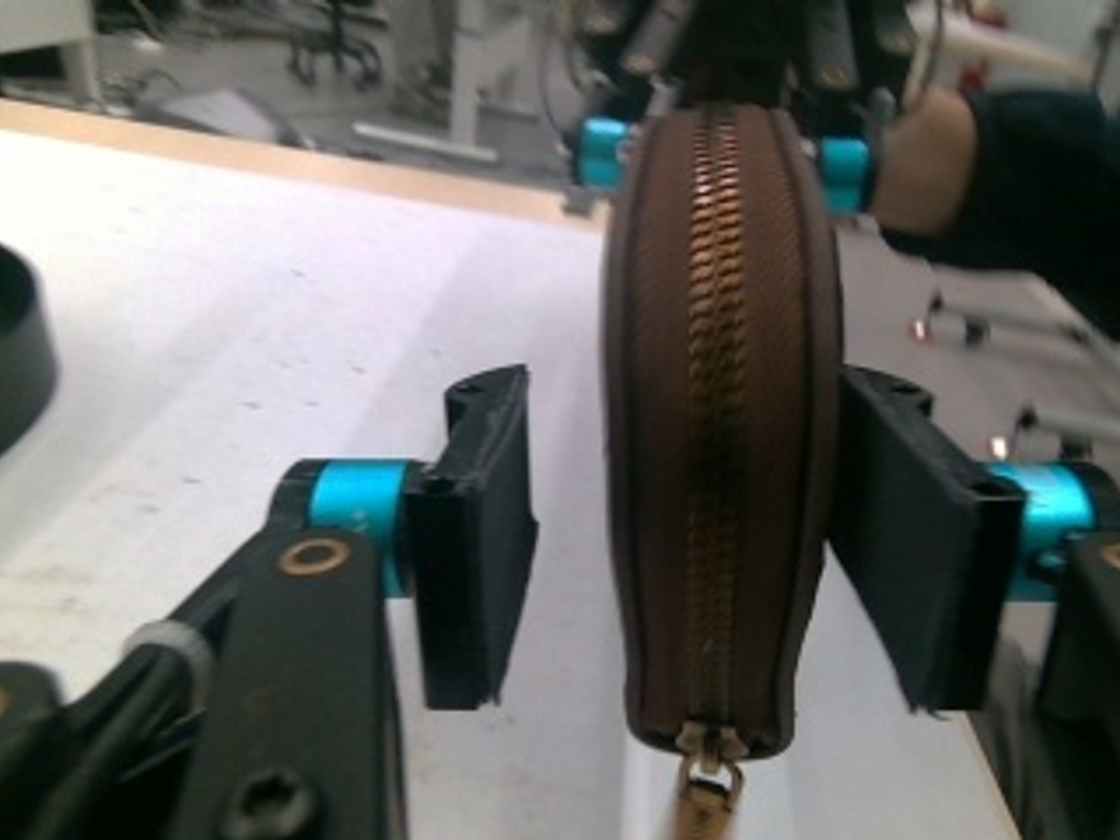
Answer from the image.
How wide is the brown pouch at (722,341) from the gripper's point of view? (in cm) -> approximately 2.7 cm
